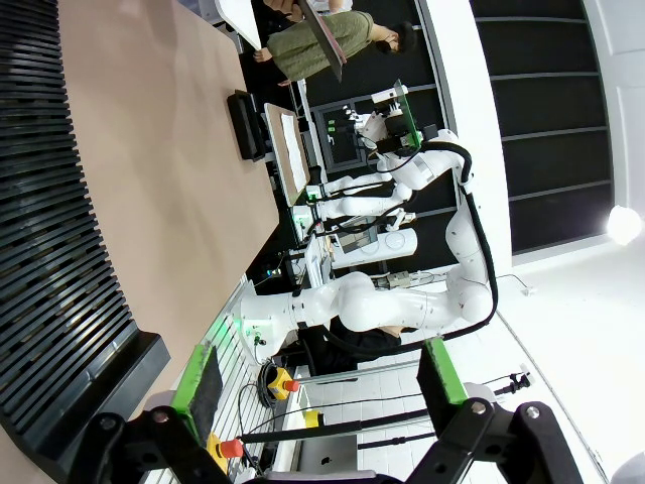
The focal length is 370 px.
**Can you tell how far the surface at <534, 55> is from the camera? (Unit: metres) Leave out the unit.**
3.91

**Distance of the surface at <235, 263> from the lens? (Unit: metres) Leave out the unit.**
0.70

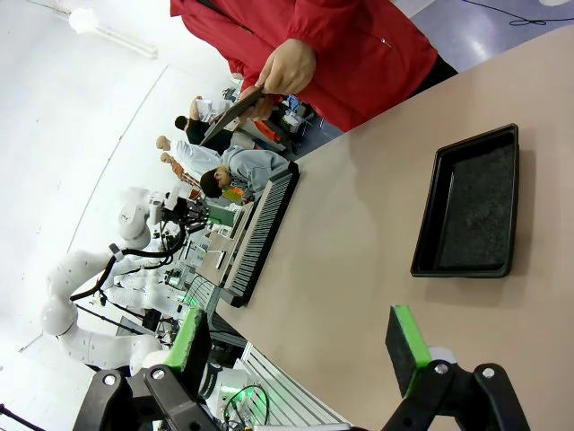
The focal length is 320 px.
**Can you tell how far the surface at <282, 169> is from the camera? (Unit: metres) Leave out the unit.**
1.05

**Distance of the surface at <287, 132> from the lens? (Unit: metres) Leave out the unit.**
4.30

